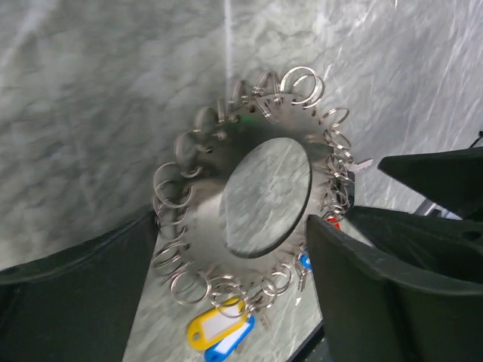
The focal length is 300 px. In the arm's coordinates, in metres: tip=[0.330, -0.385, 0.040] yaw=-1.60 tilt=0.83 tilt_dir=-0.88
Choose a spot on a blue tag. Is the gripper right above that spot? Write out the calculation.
Blue tag: pixel (219, 348)
Going straight down, the gripper lands at: (201, 200)
Gap right in the picture ≈ 0.011 m
Gap up in the picture ≈ -0.127 m
Picture right, in the arm's axes = (cos(yaw), sin(yaw)) = (cos(-1.60), sin(-1.60)) = (-0.029, -1.000)
Picture up, in the arm's axes = (-sin(yaw), cos(yaw)) = (1.000, -0.029)
Move = gap right · picture right + gap up · picture up = 0.011 · (-0.029, -1.000) + (-0.127) · (1.000, -0.029) = (-0.127, -0.007) m
Goal = tip + move = (0.330, -0.385) + (-0.127, -0.007) = (0.203, -0.392) m
Length of the move = √((-0.127)² + (-0.007)²) = 0.127 m
Lined up (within 0.02 m)? 0.127 ≥ 0.02, so no
